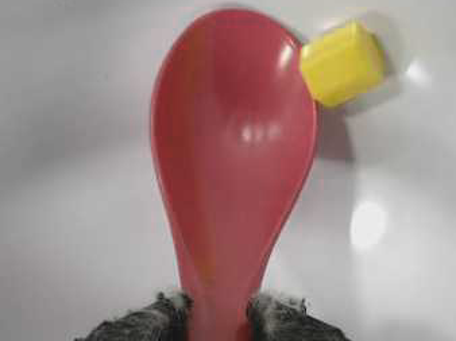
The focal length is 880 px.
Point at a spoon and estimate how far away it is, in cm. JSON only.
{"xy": [232, 109], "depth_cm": 18.8}
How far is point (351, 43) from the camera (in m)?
0.18
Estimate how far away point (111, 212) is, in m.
0.21
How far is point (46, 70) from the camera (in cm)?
19.6
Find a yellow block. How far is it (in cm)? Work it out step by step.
Position in the image: (343, 62)
Edges: (306, 82), (377, 46)
Apparent size = √((377 − 306)² + (82 − 46)²) = 80 px
Physical size ≈ 1.7 cm
Distance = focal length × physical size / apparent size = 880 × 1.7 / 80 = 18.7 cm
